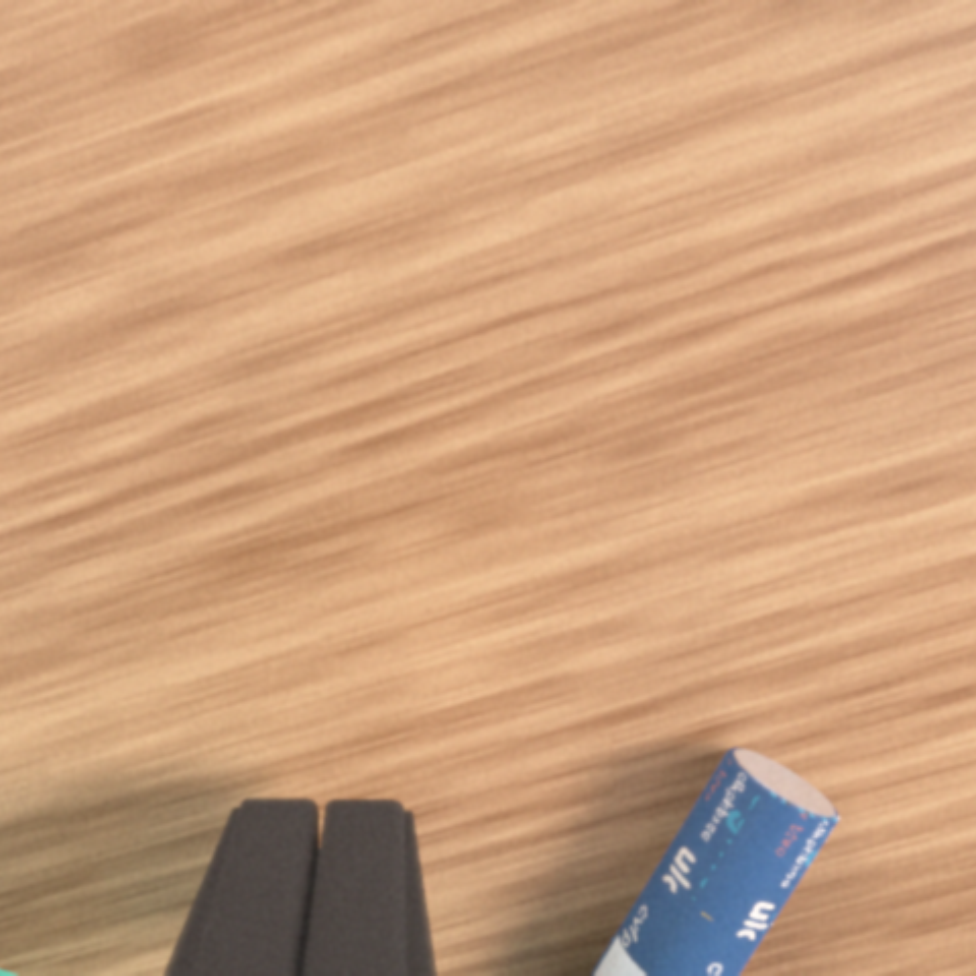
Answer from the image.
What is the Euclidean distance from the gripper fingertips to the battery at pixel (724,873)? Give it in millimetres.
47mm
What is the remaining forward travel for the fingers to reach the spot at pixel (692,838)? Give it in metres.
0.006m
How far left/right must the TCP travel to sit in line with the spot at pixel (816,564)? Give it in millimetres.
right: 59mm
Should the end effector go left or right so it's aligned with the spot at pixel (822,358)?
right
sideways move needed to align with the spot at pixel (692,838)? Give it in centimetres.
right: 4.4cm
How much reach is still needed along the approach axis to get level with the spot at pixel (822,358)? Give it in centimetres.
1.5cm
